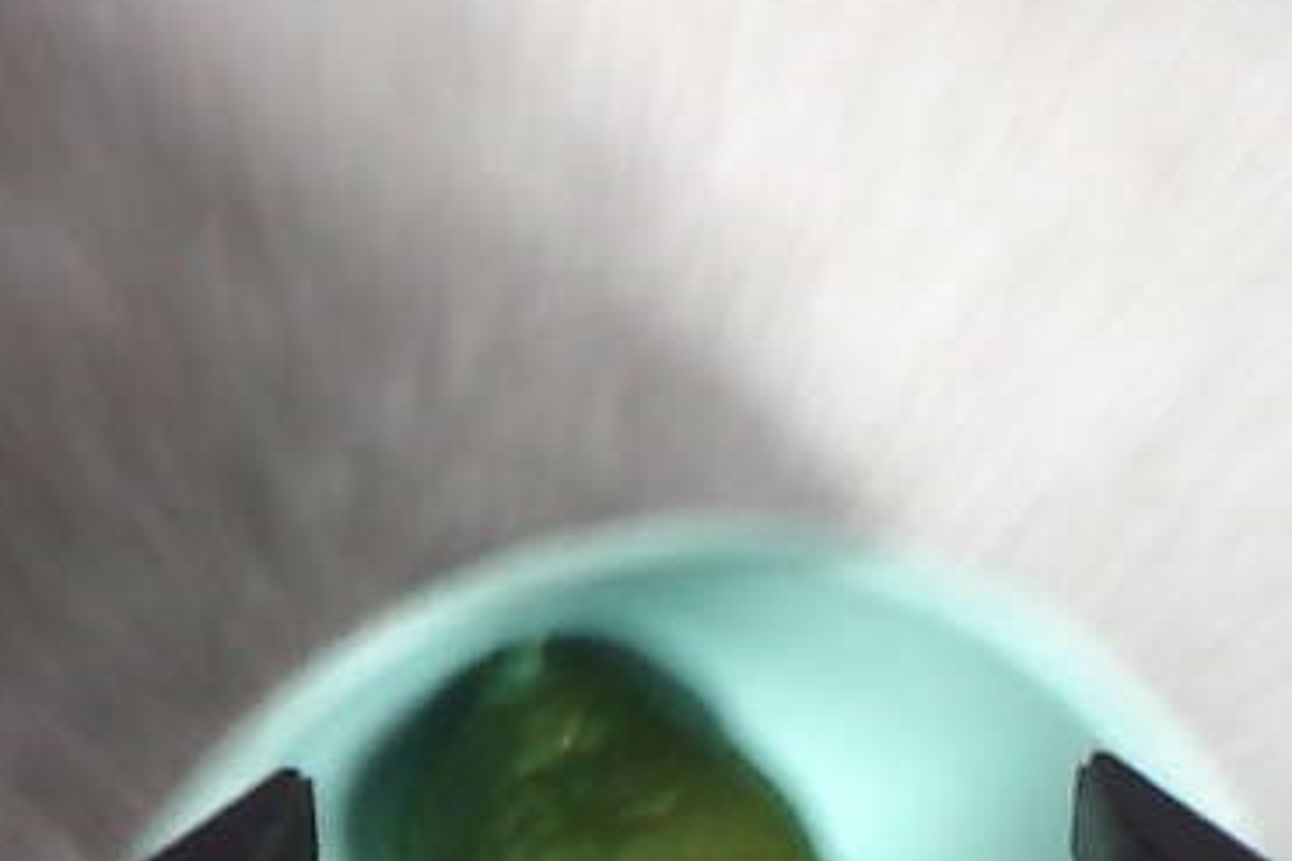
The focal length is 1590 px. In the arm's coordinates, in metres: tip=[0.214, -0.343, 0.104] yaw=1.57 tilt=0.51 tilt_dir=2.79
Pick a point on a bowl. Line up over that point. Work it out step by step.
Bowl: pixel (922, 712)
Going straight down, the gripper lands at: (637, 761)
Gap right in the image ~ 0.035 m
Gap up in the image ~ 0.003 m
Image right, in the arm's axes = (cos(yaw), sin(yaw)) = (cos(1.57), sin(1.57)) = (0.001, 1.000)
Image up, in the arm's axes = (-sin(yaw), cos(yaw)) = (-1.000, 0.001)
Move = gap right * image right + gap up * image up = 0.035 * (0.001, 1.000) + 0.003 * (-1.000, 0.001) = (-0.003, 0.035) m
Goal = tip + move = (0.214, -0.343) + (-0.003, 0.035) = (0.211, -0.308) m
Distance to move = sqrt((-0.003)**2 + 0.035**2) = 0.035 m
Already lined up (within 0.02 m)? 0.035 >= 0.02, so no
